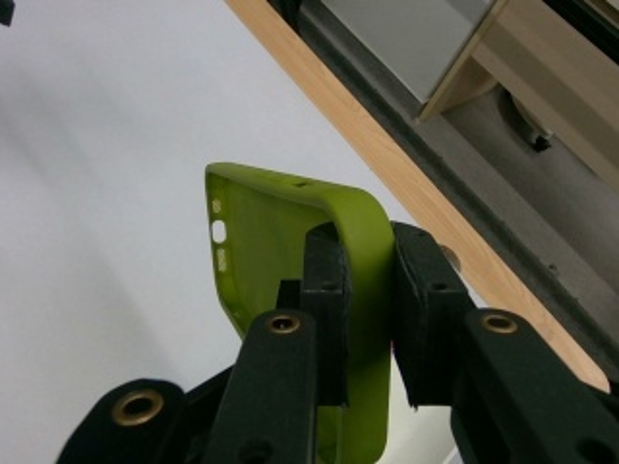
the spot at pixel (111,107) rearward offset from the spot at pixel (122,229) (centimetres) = 7.0
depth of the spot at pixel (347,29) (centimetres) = 173.1
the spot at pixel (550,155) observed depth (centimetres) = 185.9
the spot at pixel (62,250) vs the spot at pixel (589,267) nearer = spot at pixel (62,250)
